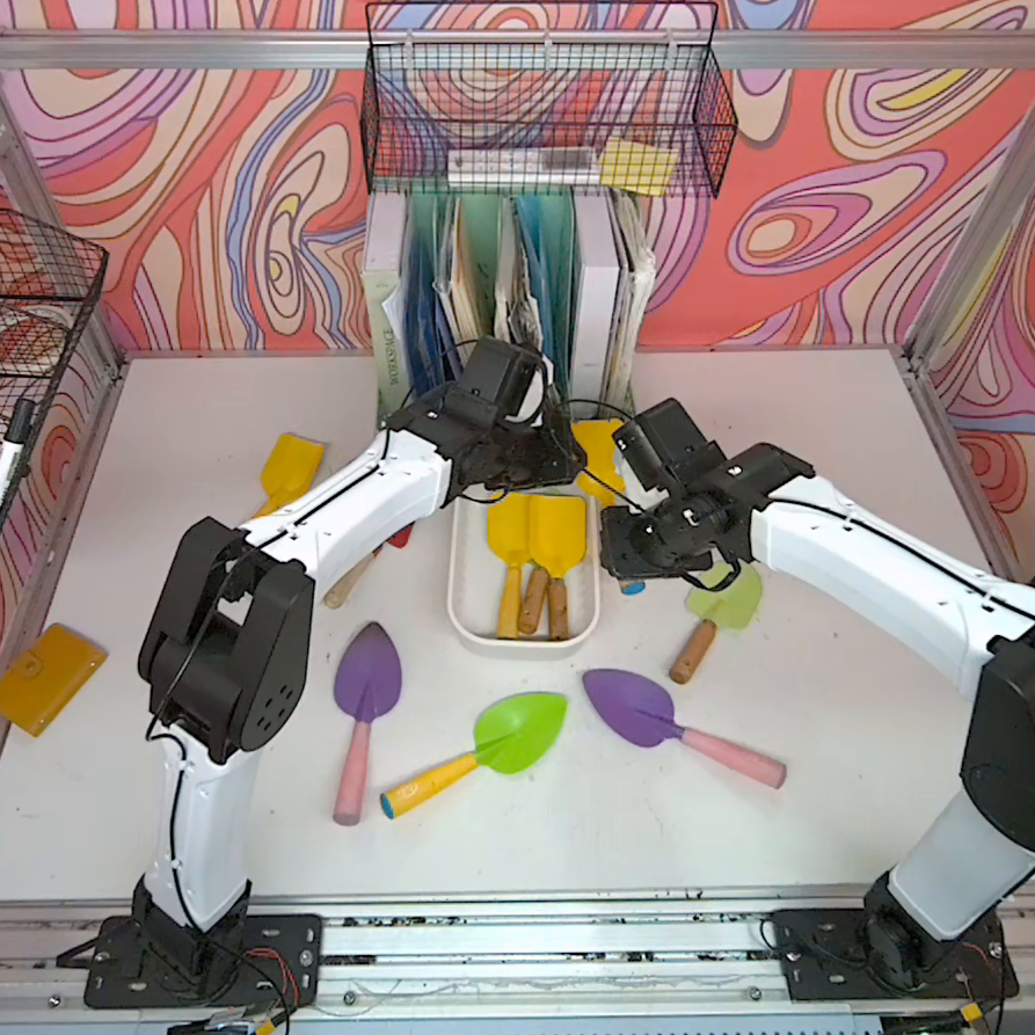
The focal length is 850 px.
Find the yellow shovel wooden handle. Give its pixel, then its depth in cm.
(559, 602), 95.8 cm
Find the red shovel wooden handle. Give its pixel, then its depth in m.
(337, 593), 0.944 m
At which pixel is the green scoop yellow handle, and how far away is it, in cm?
(515, 731), 88.0 cm
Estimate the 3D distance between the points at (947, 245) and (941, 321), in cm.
11.6
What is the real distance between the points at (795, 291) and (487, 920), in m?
0.883
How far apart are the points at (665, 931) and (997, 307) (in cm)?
85.8
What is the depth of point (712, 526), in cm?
62.0
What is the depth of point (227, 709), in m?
0.519
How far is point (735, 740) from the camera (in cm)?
87.0
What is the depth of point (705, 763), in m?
0.859
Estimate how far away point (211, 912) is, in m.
0.631
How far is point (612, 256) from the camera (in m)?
0.956
